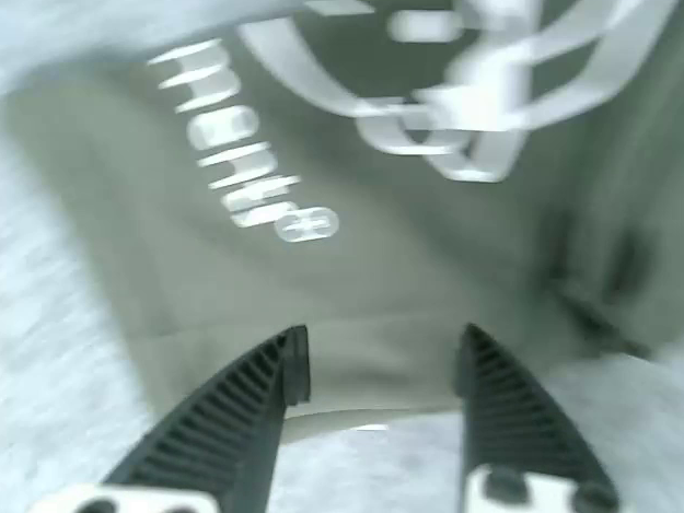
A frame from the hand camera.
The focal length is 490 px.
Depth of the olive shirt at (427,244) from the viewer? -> Approx. 19.0 centimetres.
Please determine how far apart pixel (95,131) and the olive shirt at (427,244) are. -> Approx. 12.9 centimetres.
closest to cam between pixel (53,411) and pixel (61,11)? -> Pixel (61,11).
